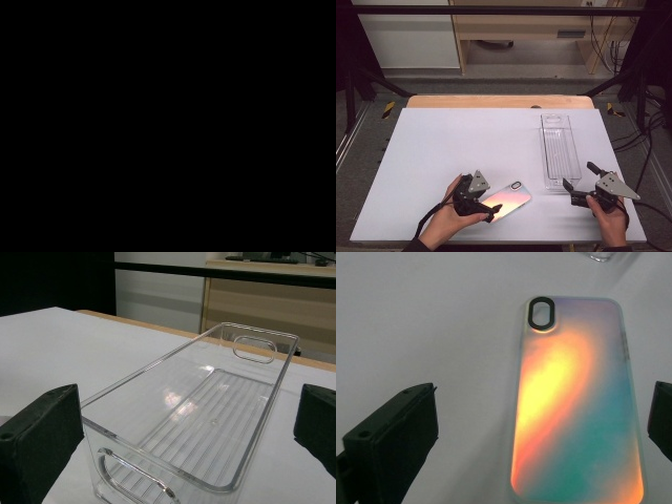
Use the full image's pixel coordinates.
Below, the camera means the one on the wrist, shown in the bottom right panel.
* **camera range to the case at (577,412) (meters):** 0.149
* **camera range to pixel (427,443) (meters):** 0.084
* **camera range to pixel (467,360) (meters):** 0.173
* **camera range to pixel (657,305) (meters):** 0.186
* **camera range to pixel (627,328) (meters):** 0.178
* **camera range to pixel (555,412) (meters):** 0.150
